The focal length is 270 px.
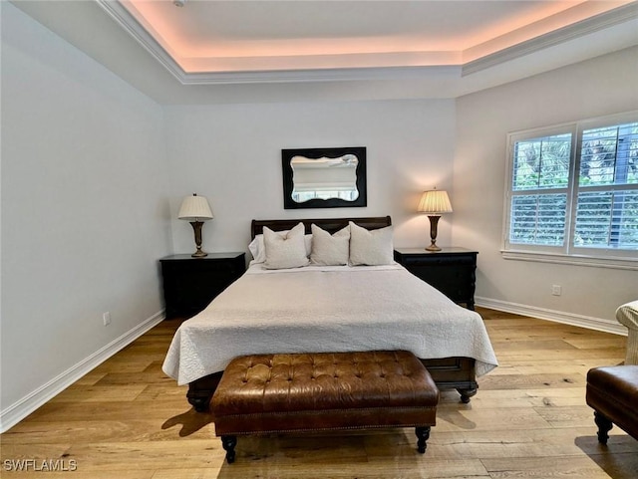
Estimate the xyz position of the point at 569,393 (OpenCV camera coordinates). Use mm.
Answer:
(1775, 1094, 1943)

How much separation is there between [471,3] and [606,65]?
5.13 feet

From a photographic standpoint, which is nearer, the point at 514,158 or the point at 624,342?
the point at 624,342

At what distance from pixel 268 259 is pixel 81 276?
1.63m

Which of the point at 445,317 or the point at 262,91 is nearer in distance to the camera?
the point at 445,317

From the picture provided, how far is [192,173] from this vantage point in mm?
3729

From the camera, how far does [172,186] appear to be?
374cm

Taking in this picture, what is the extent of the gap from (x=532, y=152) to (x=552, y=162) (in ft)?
0.77

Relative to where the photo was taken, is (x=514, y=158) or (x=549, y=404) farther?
(x=514, y=158)

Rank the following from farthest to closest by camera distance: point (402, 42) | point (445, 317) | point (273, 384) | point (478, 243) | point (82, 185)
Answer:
point (478, 243) > point (402, 42) > point (82, 185) > point (445, 317) > point (273, 384)

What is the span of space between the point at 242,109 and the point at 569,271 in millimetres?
4356

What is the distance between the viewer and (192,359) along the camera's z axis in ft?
5.56

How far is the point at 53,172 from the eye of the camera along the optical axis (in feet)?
6.93

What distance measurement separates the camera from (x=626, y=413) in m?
1.36

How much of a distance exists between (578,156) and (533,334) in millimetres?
1938

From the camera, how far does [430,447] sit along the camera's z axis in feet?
5.08

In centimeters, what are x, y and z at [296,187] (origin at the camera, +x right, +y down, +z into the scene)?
(-31, -71, 376)

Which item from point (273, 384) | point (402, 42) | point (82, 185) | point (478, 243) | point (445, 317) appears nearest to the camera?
point (273, 384)

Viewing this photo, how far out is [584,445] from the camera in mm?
1538

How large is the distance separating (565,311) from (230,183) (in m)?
4.32

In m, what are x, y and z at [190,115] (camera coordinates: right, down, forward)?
(-1.70, -1.66, 3.65)

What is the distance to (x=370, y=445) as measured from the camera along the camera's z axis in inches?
61.4

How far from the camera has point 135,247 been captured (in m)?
3.04
